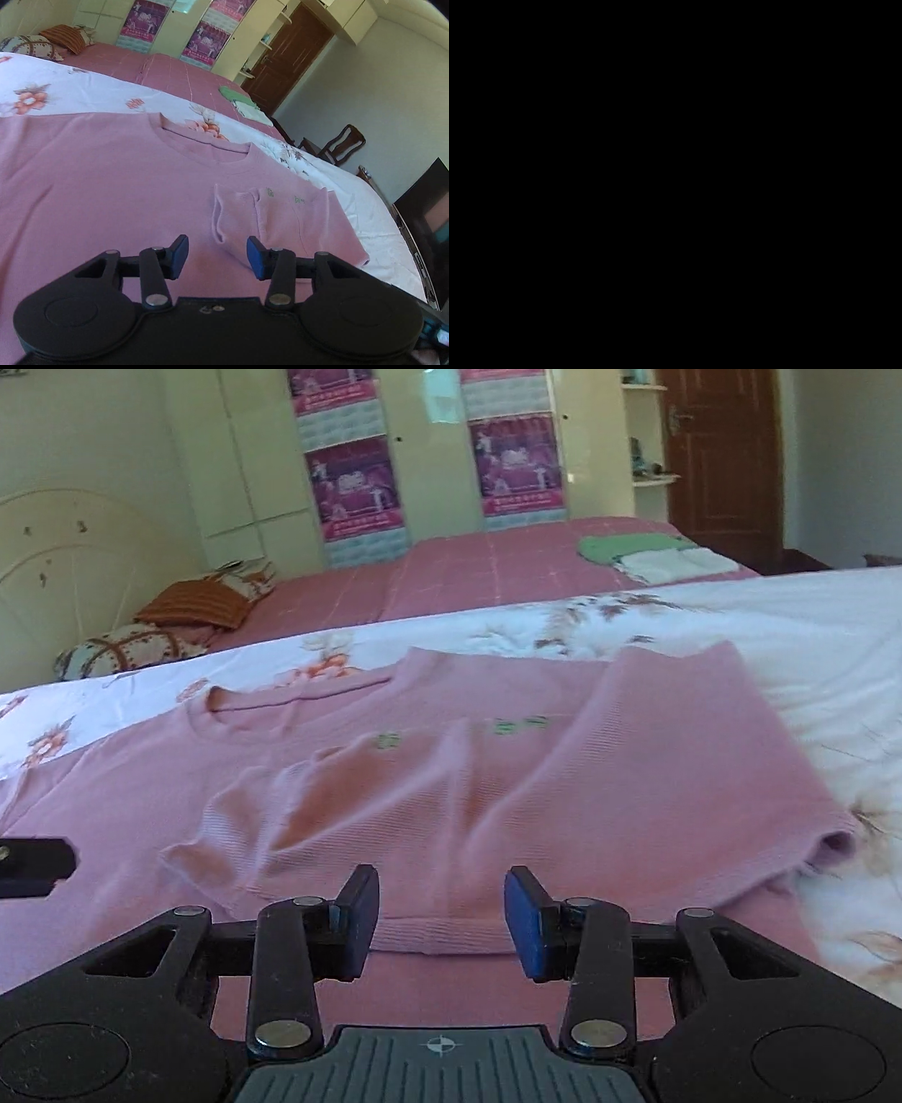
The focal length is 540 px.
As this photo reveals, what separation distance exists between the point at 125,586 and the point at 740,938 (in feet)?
6.71

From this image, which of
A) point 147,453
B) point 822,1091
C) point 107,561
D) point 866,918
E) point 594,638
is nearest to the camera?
point 822,1091

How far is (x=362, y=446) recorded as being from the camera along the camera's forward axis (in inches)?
82.97

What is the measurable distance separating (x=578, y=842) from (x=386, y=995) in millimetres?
79

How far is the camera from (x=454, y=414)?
2.04 metres

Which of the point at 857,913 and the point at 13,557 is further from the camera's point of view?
the point at 13,557

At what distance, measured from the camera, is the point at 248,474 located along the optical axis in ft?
7.01

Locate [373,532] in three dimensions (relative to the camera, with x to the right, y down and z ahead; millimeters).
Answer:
(-352, -925, 2302)

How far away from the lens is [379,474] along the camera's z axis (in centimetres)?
217.8

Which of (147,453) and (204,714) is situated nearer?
(204,714)

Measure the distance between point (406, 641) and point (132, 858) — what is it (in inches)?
9.16

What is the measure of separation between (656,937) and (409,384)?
8.011ft

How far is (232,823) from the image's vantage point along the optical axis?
8.33 inches

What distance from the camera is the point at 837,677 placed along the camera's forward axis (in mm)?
249

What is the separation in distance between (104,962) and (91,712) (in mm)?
430

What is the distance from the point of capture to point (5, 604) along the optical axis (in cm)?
104.8

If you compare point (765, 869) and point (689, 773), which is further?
point (689, 773)

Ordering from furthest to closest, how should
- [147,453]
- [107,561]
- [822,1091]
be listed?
[147,453] > [107,561] > [822,1091]

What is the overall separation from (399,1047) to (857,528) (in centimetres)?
320.4

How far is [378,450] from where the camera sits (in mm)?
2119

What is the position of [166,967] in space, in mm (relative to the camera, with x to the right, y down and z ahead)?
(-41, 33, 65)

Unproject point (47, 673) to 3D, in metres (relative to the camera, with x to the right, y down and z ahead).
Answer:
(-1.147, -0.188, 1.215)

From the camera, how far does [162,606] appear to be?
5.001 ft
